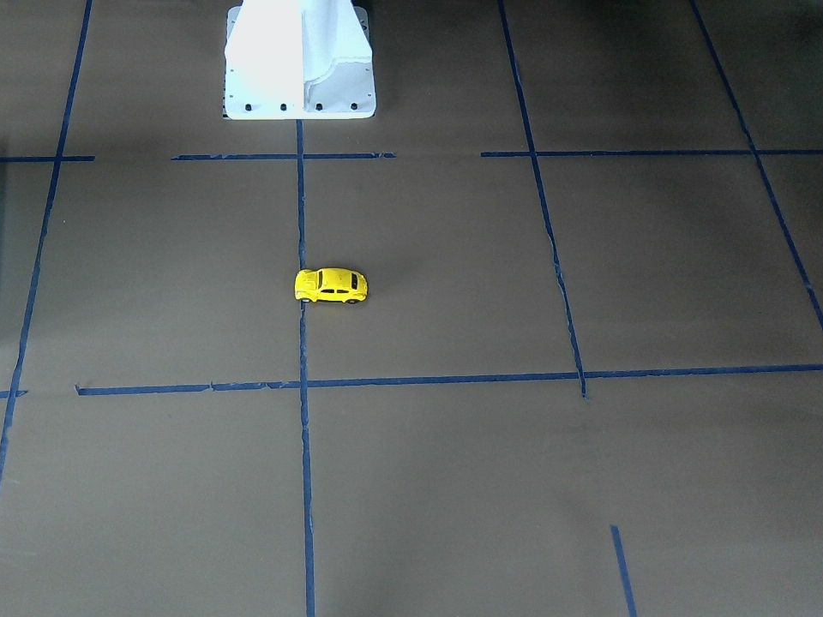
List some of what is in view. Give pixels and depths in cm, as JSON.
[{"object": "yellow beetle toy car", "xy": [348, 285], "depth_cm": 86.7}, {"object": "blue tape strip lengthwise", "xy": [309, 572], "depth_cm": 73.5}, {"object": "blue tape strip crosswise", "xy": [786, 372], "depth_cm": 87.6}, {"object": "white pedestal column base", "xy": [285, 59], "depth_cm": 100.4}]
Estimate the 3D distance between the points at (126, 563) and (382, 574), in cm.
31.7
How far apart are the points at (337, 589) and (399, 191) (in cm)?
60.1
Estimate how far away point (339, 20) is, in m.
0.991
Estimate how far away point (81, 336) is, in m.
0.846
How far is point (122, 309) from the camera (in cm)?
86.9
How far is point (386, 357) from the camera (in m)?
0.853
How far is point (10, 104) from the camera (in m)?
1.013
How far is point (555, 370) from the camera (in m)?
0.856
